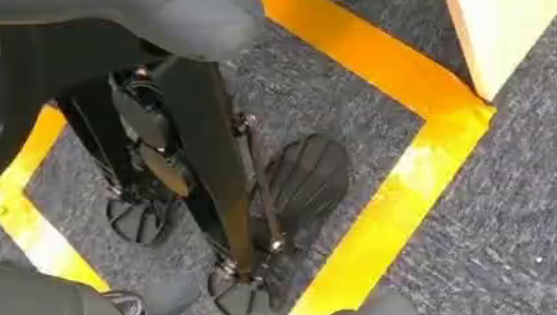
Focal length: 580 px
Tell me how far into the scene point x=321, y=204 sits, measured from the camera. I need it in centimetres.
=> around 69.3 centimetres
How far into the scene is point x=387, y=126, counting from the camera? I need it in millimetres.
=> around 697 millimetres
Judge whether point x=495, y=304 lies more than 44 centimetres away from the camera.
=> yes
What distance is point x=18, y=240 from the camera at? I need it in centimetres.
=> around 84.7 centimetres
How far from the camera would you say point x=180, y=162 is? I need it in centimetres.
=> around 45.3 centimetres
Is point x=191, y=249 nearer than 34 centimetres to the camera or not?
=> no
